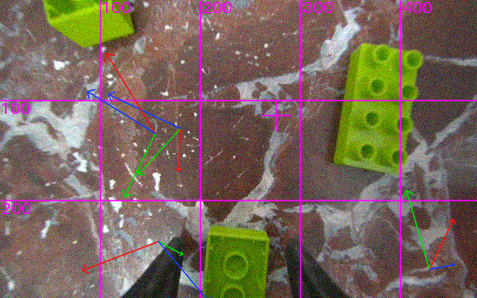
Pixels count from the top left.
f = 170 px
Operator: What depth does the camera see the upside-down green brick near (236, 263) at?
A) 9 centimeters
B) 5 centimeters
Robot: A
